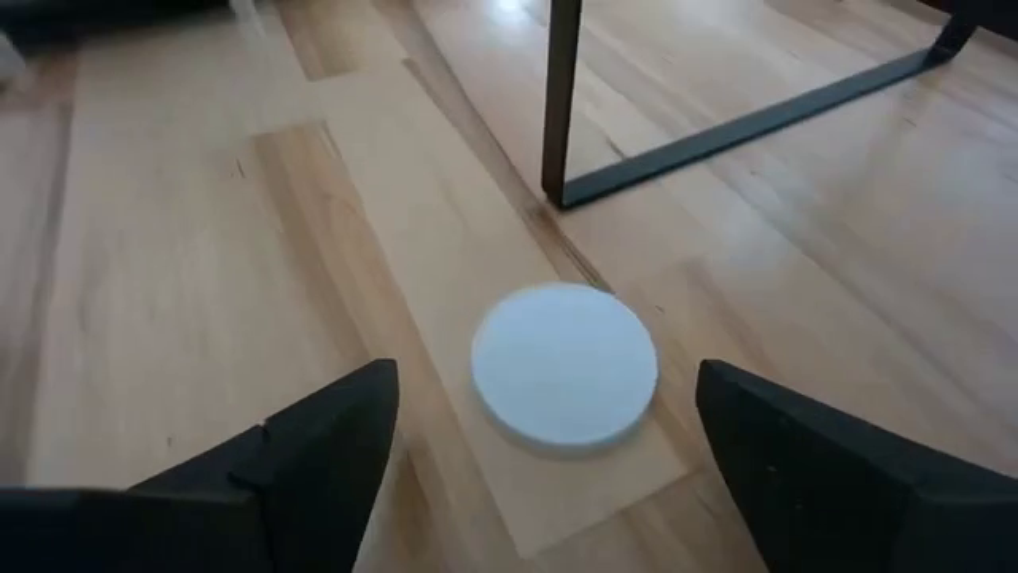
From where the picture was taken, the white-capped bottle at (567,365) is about 5 in away.
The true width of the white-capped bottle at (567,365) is 2 in.
